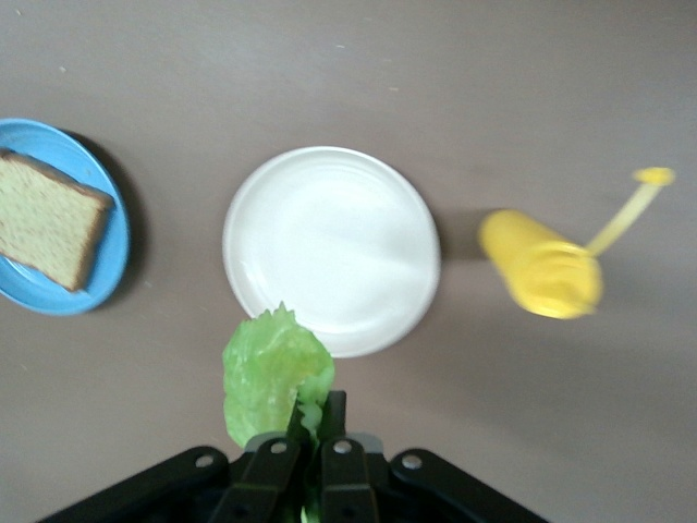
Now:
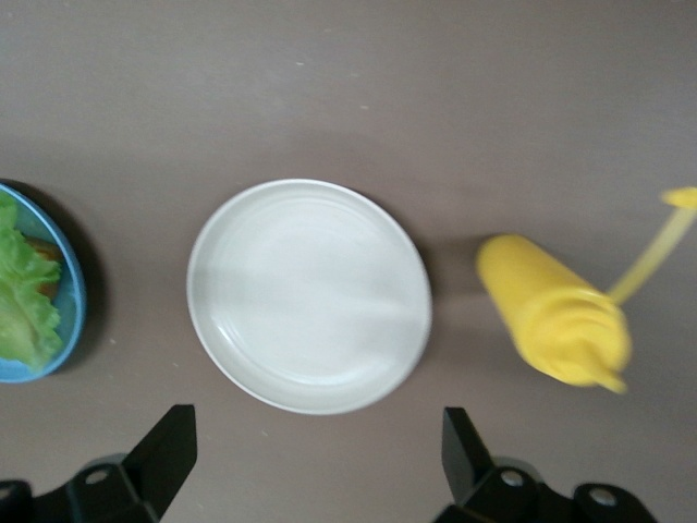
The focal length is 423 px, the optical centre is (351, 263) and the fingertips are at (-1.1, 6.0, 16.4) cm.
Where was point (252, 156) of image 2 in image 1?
[291, 124]
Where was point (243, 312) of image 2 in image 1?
[271, 263]
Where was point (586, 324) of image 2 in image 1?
[567, 268]
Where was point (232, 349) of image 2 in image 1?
[259, 296]
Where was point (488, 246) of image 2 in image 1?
[490, 217]
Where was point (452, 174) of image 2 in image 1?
[464, 154]
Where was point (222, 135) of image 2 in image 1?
[266, 104]
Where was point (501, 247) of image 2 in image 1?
[501, 216]
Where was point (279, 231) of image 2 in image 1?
[310, 193]
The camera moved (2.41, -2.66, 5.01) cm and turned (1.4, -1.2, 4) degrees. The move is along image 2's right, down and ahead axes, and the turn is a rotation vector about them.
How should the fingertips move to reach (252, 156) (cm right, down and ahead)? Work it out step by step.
Match in image 1: (291, 124)
Lens distortion: small
Corrected for the turn = (291, 124) rotated by (-1.4, 1.2, -4) degrees = (291, 140)
Parallax in x = 291 − 252 = 39 px
Pixels from centre = 291 − 351 = -60 px
Depth = (focal length × move right − pixels from centre × move ahead) / parallax = (423 × 2.41 − (-60) × 5.01) / 39 = (1019.43 − (-300.6)) / 39 = 1320.03 / 39 = 33.8 cm
Right of the camera = (x − centre x) × depth / focal length = (252 − 351) × 33.8 / 423 = -7.9 cm
Down from the camera = (y − centre y) × depth / focal length = (156 − 263) × 33.8 / 423 = -8.5 cm
From the fingertips = (right, down, depth) − fingertips = (-7.9, -8.5, 33.8) − (-1.1, 6.0, 16.4) = (-6.8, -14.5, 17.4) cm
Is that point where the fingertips would close? no
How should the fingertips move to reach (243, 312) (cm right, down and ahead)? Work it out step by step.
Match in image 1: (271, 263)
Lens distortion: small
Corrected for the turn = (271, 263) rotated by (-1.4, 1.2, -4) degrees = (281, 279)
Parallax in x = 281 − 243 = 38 px
Pixels from centre = 281 − 351 = -70 px
Depth = (focal length × move right − pixels from centre × move ahead) / parallax = (423 × 2.41 − (-70) × 5.01) / 38 = (1019.43 − (-350.7)) / 38 = 1370.13 / 38 = 36.1 cm
Right of the camera = (x − centre x) × depth / focal length = (243 − 351) × 36.1 / 423 = -9.2 cm
Down from the camera = (y − centre y) × depth / focal length = (312 − 263) × 36.1 / 423 = 4.2 cm
From the fingertips = (right, down, depth) − fingertips = (-9.2, 4.2, 36.1) − (-1.1, 6.0, 16.4) = (-8.1, -1.8, 19.7) cm
Is that point where the fingertips would close? no
